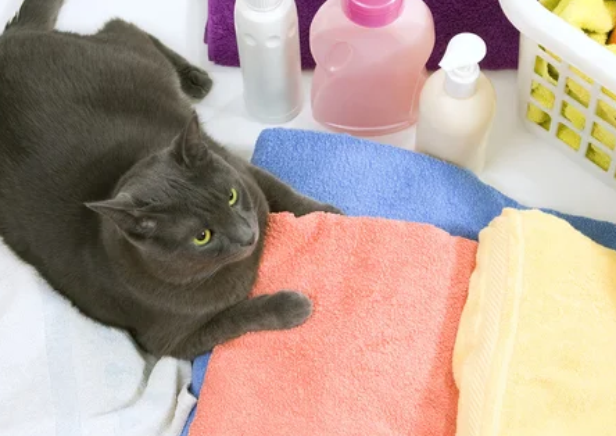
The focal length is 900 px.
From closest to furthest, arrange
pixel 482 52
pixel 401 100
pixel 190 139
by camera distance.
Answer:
pixel 190 139 < pixel 482 52 < pixel 401 100

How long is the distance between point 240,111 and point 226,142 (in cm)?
5

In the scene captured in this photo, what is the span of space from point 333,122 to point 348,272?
260mm

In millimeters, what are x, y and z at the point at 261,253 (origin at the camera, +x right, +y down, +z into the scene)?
(-52, 40, 1007)

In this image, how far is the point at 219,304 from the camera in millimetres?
958

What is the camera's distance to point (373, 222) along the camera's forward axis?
3.28 ft

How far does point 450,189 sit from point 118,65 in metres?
0.41

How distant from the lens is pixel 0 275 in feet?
3.38

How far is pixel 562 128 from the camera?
110 centimetres

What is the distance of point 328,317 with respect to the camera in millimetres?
972

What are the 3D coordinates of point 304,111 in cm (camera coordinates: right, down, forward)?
(0, -14, 119)

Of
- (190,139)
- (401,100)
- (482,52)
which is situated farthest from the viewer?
(401,100)

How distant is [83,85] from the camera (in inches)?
38.5

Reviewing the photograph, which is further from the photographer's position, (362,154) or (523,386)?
(362,154)

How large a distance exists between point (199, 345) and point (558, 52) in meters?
0.49

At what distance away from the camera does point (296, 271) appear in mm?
999

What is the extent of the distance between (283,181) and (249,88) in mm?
143

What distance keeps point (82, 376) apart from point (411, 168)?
442 mm

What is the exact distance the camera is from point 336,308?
0.98m

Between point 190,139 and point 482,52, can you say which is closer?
point 190,139

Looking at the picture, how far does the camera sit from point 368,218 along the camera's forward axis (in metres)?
1.01

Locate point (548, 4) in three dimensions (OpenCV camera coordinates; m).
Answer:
(0.29, -0.26, 1.08)
